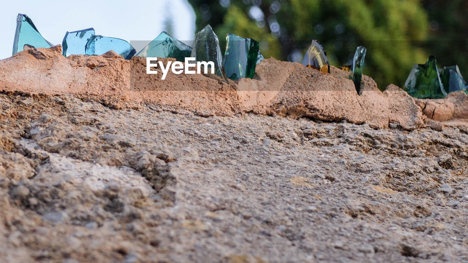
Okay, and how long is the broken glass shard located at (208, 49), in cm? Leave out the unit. 6.3
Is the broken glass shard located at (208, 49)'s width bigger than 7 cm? No.
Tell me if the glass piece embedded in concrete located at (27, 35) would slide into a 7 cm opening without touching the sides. Yes.
